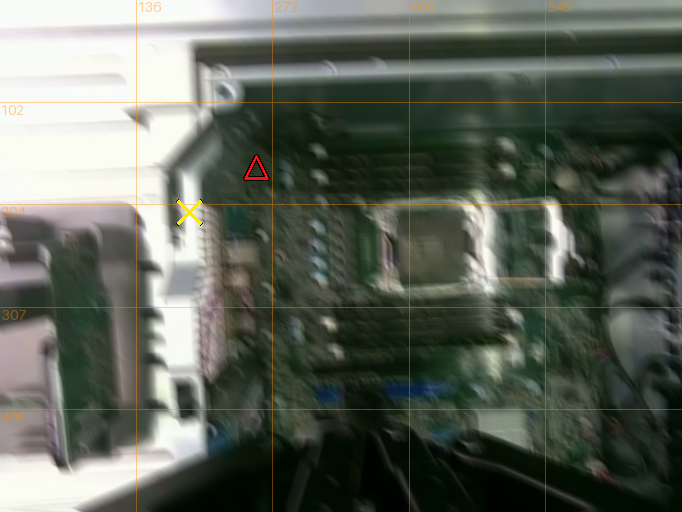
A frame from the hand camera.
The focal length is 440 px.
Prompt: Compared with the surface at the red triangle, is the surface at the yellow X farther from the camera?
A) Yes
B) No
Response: B)

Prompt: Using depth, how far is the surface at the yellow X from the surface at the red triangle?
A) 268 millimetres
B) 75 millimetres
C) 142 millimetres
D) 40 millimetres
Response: C)

